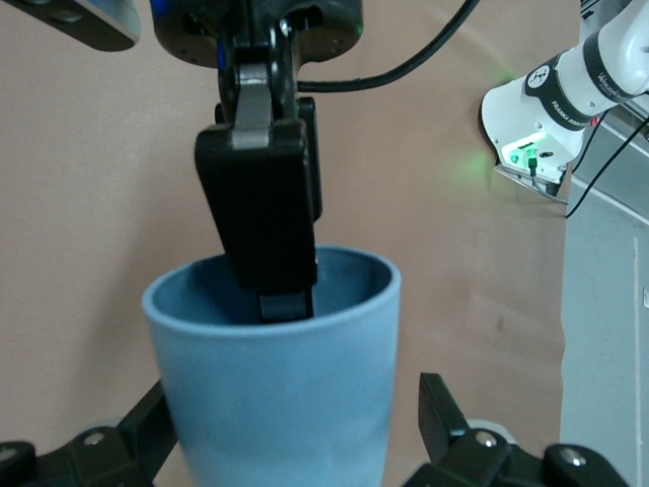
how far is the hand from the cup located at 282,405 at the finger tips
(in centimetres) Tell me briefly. The distance from the fingertips to the cup located at 282,405 is 5.8 centimetres.
